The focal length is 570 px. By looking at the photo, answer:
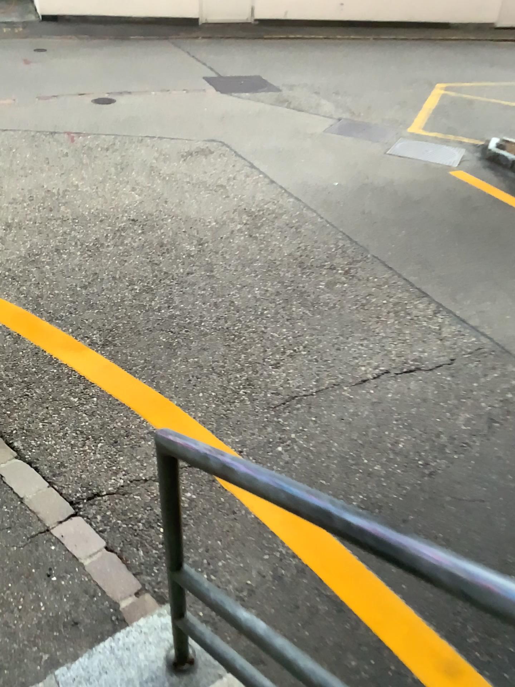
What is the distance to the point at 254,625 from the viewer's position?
3.53 feet

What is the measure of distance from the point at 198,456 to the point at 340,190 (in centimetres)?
408

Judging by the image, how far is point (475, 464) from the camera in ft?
7.67

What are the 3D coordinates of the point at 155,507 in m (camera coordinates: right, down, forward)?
(-0.38, 0.65, 2.15)

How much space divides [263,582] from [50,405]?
127cm

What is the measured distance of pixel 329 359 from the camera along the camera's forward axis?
289cm

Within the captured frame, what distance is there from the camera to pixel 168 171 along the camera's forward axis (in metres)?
4.86

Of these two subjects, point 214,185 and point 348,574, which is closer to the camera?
point 348,574

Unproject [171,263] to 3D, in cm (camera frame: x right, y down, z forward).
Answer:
(-54, -47, 362)

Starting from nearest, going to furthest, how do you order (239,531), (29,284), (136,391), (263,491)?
(263,491)
(239,531)
(136,391)
(29,284)

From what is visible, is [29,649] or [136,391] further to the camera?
[136,391]

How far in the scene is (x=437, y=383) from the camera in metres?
2.74

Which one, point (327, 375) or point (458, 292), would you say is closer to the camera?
point (327, 375)

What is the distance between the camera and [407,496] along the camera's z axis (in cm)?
223

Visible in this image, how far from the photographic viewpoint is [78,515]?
2088mm

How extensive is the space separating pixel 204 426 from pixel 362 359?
0.92m

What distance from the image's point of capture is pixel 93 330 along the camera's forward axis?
3.03 m

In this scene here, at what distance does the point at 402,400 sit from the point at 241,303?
1.11 metres

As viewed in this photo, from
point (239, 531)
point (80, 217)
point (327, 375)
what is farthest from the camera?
point (80, 217)

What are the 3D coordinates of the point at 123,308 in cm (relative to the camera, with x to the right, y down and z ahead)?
(-75, -16, 320)

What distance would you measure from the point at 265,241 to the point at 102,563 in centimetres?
249

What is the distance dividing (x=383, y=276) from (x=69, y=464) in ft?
7.28

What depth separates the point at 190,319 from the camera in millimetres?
3145
